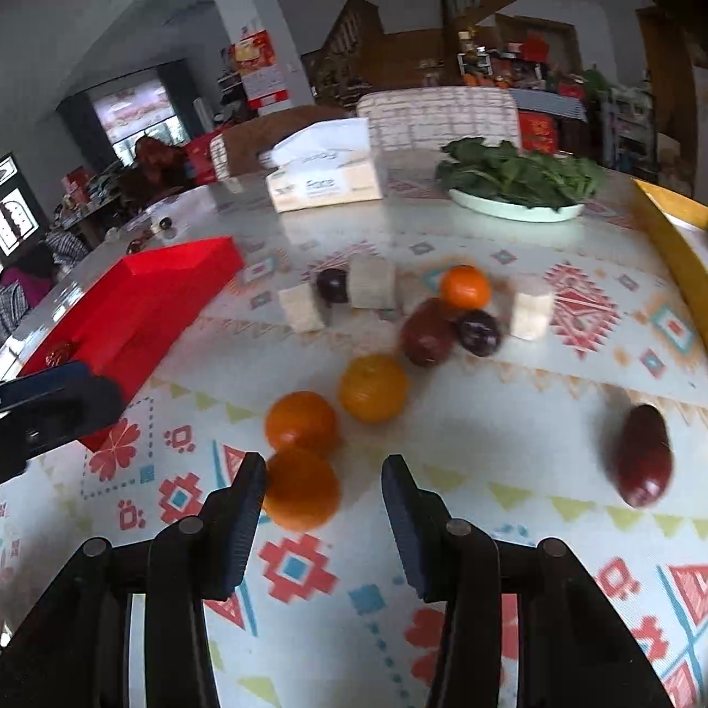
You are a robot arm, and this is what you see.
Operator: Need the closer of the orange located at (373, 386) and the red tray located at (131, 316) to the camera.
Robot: orange
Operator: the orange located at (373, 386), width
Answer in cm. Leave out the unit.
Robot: 3.1
